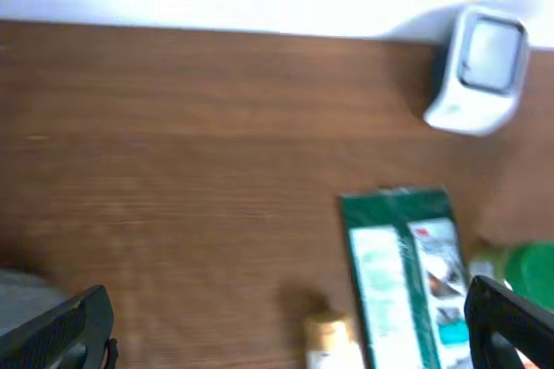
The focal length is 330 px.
between the round green lid at pixel (545, 278) and the white bottle at pixel (333, 346), the one farther from the fingertips is the round green lid.
Horizontally, the gripper falls on this side of the pale green packet at pixel (404, 250) in the photo: left
For the white bottle at pixel (333, 346) versus the pale green packet at pixel (404, 250) in the camera frame, the vertical direction is down.
